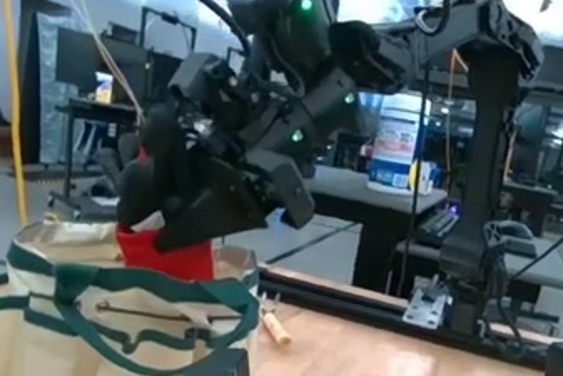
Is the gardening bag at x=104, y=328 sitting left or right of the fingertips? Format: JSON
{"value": "left"}

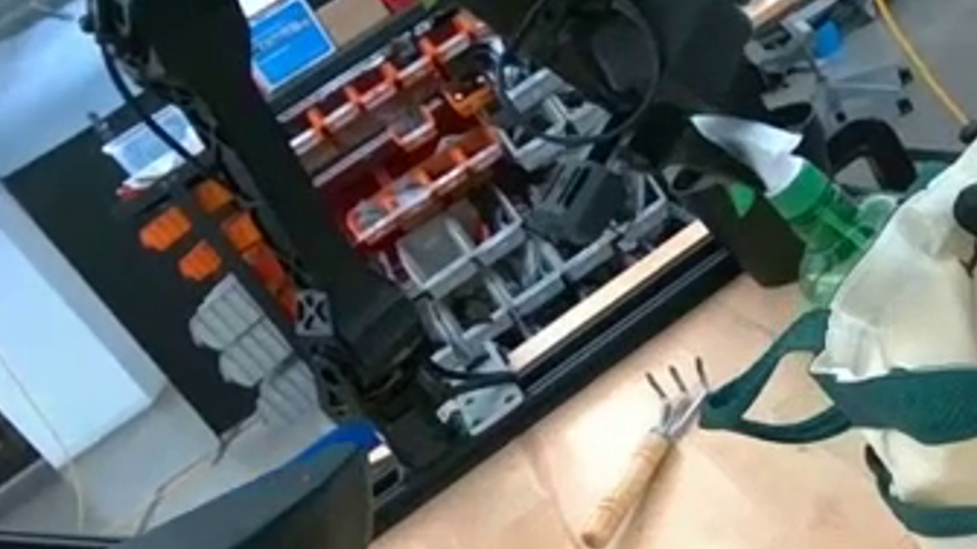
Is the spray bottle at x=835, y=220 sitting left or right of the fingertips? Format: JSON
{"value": "right"}

